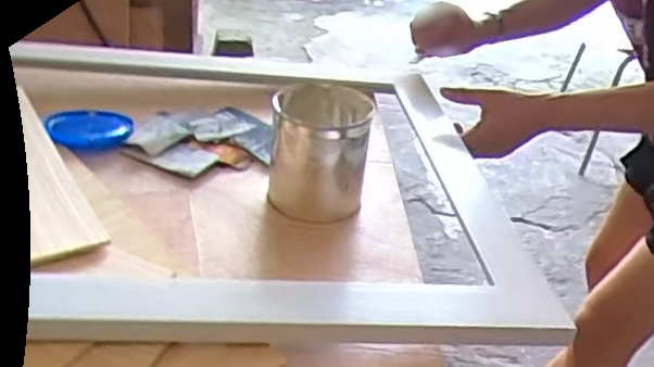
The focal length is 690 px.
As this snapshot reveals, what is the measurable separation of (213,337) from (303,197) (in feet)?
0.794

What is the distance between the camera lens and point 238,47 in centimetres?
279.8

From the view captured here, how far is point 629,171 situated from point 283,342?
0.819 metres

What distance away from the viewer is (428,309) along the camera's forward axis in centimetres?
56.0

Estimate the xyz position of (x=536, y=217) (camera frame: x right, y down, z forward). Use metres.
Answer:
(0.707, 0.116, 2.338)

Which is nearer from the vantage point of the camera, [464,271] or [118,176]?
[118,176]

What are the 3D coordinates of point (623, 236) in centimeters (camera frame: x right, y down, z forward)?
(51.7, 9.2, 120.8)

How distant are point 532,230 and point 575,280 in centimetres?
23.4

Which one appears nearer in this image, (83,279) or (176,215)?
(83,279)

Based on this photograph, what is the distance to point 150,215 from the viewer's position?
2.232ft

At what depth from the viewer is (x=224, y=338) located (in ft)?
1.721

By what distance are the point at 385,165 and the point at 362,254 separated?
0.192 m

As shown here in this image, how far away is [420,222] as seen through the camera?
2279 millimetres

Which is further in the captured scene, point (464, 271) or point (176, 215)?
point (464, 271)

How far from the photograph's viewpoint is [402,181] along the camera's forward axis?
2.542 meters

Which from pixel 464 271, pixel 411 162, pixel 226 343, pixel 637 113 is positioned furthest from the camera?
pixel 411 162

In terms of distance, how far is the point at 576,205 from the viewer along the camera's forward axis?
2.401m

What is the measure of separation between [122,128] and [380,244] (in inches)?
14.00

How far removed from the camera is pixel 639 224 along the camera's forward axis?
1.201 meters

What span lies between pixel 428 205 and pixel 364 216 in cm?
164.0

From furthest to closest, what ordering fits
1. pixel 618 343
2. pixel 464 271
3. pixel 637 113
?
pixel 464 271, pixel 618 343, pixel 637 113

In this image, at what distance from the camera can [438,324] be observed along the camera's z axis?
547 millimetres

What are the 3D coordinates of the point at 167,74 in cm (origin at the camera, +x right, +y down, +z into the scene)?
(-21.7, -14.9, 94.3)
